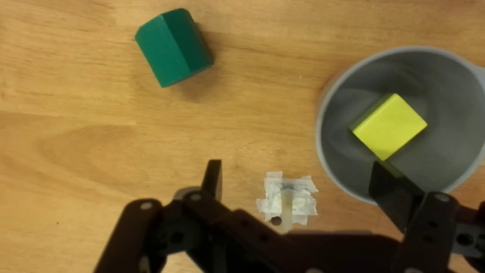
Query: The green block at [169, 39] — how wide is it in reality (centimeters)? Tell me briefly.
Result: 3.8 cm or so.
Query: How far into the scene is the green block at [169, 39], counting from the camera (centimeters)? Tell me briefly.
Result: Roughly 16.8 cm from the viewpoint.
